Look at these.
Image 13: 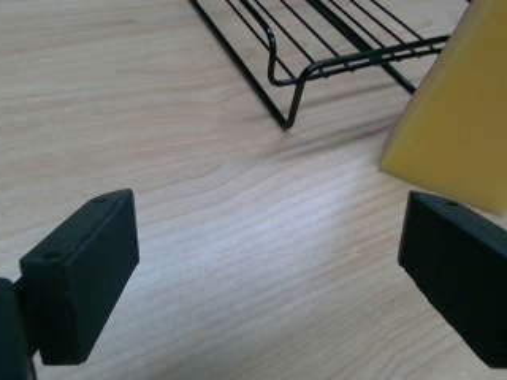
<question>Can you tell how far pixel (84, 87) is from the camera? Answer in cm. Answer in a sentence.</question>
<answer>That's 20.4 centimetres.</answer>
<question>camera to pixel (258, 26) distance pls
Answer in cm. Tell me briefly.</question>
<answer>Somewhere near 27.1 centimetres.</answer>
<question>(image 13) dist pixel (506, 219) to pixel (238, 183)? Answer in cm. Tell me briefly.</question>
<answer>Best guess: 14.6 centimetres.</answer>
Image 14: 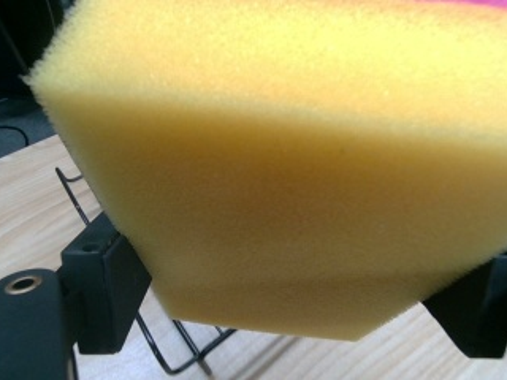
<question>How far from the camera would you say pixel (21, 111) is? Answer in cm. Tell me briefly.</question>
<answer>Depth: 154.3 centimetres.</answer>
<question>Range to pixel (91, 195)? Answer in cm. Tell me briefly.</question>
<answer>Maybe 32.5 centimetres.</answer>
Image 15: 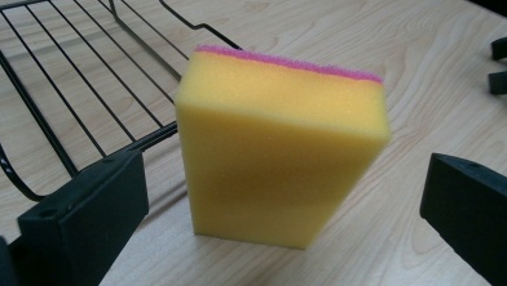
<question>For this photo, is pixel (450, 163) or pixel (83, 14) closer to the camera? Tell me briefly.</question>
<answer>Pixel (450, 163).</answer>
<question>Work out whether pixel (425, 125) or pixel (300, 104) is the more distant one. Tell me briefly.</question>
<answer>Pixel (425, 125), I'd say.</answer>
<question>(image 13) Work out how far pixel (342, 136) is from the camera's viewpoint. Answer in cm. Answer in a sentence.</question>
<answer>It's 21.1 centimetres away.</answer>
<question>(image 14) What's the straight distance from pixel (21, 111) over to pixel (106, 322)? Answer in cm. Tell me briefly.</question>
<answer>Close to 184.5 centimetres.</answer>
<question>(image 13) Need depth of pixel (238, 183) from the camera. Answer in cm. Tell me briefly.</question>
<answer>Approximately 17.9 centimetres.</answer>
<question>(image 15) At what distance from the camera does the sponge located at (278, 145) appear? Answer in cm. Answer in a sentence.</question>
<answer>The camera is 9.4 centimetres from the sponge located at (278, 145).</answer>
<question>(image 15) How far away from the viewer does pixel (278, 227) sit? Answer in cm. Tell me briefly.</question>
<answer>Estimated at 14.7 centimetres.</answer>
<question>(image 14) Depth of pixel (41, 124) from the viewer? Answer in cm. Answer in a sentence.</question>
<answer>The depth is 148.4 centimetres.</answer>
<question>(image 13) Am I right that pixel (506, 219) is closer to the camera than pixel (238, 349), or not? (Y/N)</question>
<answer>N</answer>
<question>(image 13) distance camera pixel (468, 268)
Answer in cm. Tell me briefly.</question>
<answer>Around 7.5 centimetres.</answer>
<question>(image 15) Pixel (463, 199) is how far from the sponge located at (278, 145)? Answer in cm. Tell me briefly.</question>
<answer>Approximately 5.4 centimetres.</answer>
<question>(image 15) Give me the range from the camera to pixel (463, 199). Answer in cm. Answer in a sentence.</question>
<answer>I'd estimate 7.3 centimetres.</answer>
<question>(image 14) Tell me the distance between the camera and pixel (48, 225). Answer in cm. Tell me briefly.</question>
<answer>Looks like 30.3 centimetres.</answer>
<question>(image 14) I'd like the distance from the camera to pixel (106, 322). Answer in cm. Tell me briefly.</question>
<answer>7.1 centimetres or so.</answer>
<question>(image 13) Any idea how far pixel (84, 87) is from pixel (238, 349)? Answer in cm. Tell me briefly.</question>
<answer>Around 17.3 centimetres, point to point.</answer>
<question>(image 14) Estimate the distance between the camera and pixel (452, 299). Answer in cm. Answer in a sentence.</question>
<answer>It's about 8.0 centimetres away.</answer>
